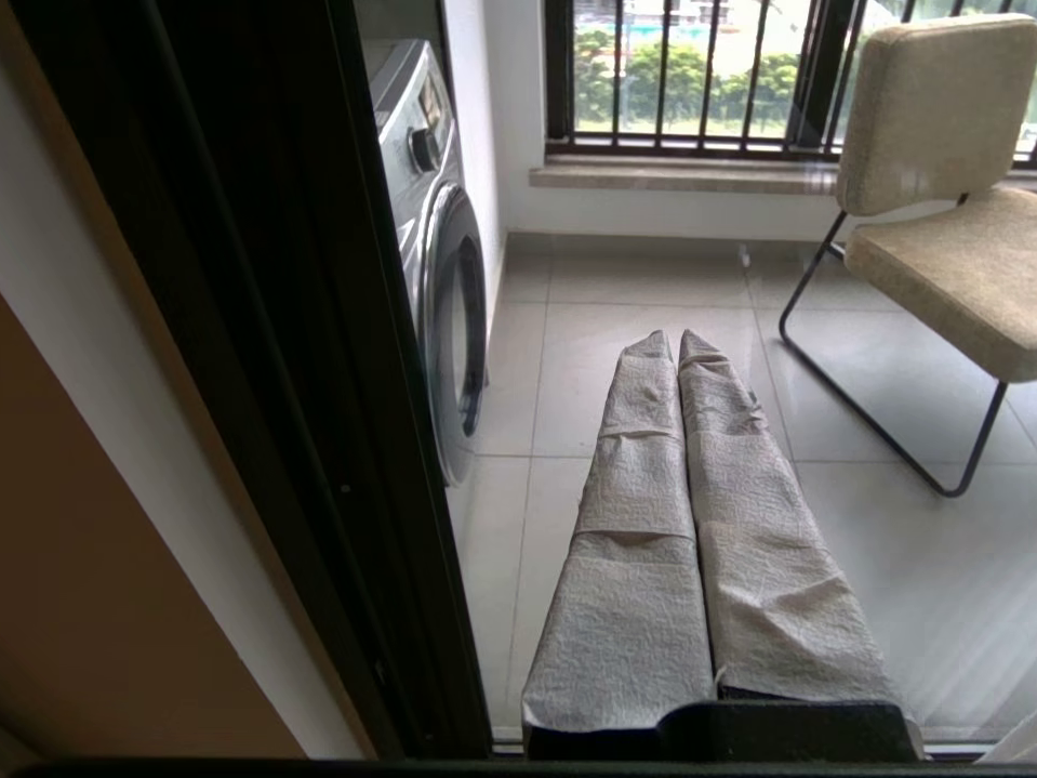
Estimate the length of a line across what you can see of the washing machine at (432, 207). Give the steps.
Real span ~ 61.4 cm
Opposite edges: (401, 40), (475, 433)
Span in pixels = sqrt((475 - 401)**2 + (433 - 40)**2) = 400 px
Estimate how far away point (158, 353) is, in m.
0.394
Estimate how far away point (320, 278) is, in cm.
43.3
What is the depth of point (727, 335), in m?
1.852
